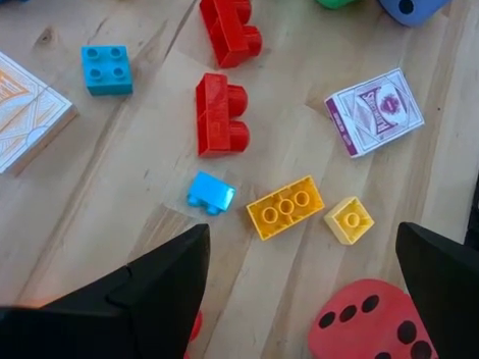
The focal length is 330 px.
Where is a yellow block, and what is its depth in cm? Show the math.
Position in the image: (349, 220)
Endpoints: (337, 204), (360, 236)
Span in pixels = √((360 − 337)² + (236 − 204)²) = 39 px
Physical span ≈ 3.6 cm
Depth = focal length × physical span ÷ span in pixels = 330 × 3.6 ÷ 39 = 30.5 cm
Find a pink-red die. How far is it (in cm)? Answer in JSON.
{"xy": [367, 326], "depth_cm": 24.0}
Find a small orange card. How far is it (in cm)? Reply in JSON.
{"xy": [6, 109], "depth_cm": 22.5}
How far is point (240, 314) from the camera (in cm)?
27.7
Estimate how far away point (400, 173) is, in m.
0.351
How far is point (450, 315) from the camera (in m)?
0.079
